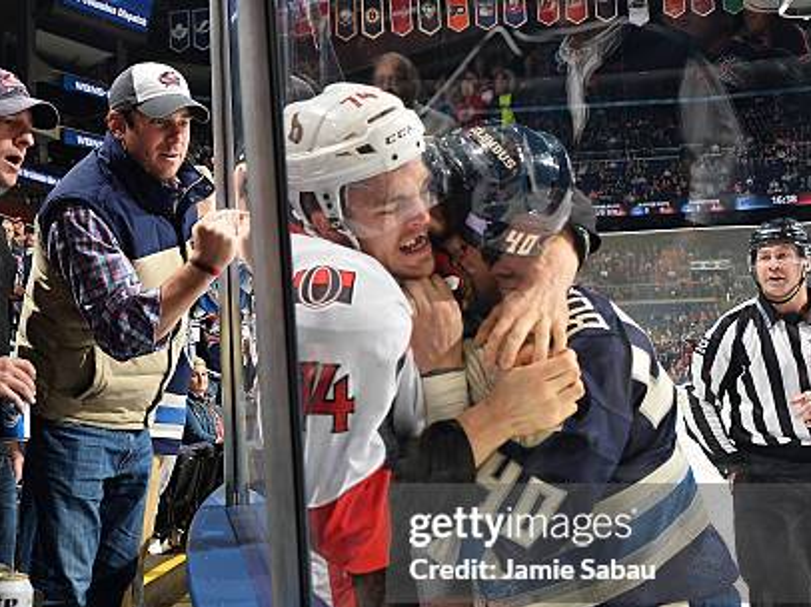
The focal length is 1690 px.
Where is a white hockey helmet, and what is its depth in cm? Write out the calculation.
Location: (344, 144)
Opposite edges: (288, 190), (400, 100)
Size in pixels = sqrt((400 - 288)**2 + (190 - 100)**2) = 144 px
Physical size ~ 22.9 cm
Depth = focal length * physical size / size in pixels = 1690 * 22.9 / 144 = 268.8 cm
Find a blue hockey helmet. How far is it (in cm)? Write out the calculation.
Location: (502, 186)
Opposite edges: (424, 154), (568, 214)
Size in pixels = sqrt((568 - 424)**2 + (214 - 154)**2) = 156 px
Physical size ~ 24.0 cm
Depth = focal length * physical size / size in pixels = 1690 * 24.0 / 156 = 260.0 cm
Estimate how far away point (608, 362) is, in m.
2.624
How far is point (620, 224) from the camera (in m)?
2.629
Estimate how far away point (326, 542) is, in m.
2.831
